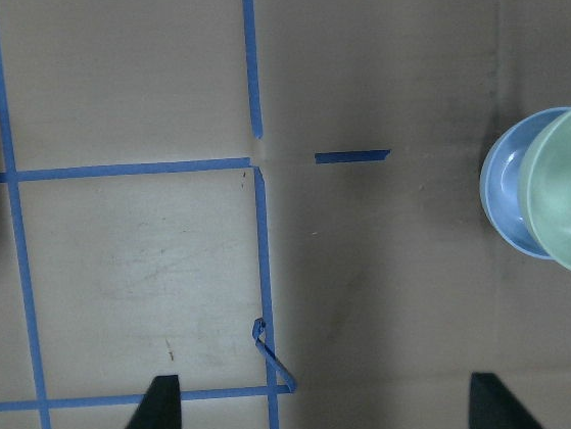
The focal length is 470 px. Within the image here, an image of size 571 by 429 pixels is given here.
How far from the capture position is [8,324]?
486mm

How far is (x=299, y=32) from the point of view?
444mm

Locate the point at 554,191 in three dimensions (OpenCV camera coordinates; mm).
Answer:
(233, -20, 406)

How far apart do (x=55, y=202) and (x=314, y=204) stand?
25.4 cm

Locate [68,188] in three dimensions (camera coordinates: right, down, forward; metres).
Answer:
(-0.211, -0.026, 0.464)

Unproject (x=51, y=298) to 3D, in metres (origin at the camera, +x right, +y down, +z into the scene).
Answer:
(-0.236, 0.085, 0.482)

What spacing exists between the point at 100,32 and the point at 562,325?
0.547m

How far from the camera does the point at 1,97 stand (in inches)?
17.74

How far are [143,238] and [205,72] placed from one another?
17.4cm

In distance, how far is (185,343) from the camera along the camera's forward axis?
1.610 feet

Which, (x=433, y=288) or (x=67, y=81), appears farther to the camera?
(x=433, y=288)

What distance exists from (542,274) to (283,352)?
0.280 metres

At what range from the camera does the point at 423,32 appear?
0.445 metres

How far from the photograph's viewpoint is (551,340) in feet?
1.621

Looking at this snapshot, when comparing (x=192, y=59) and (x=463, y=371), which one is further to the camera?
(x=463, y=371)

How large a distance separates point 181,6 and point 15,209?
10.02 inches

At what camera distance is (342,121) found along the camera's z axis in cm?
45.7

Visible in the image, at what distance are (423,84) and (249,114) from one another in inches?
6.70

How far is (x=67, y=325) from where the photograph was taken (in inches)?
19.15

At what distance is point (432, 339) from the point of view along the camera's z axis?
0.493 metres

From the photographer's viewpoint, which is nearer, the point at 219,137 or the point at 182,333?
the point at 219,137
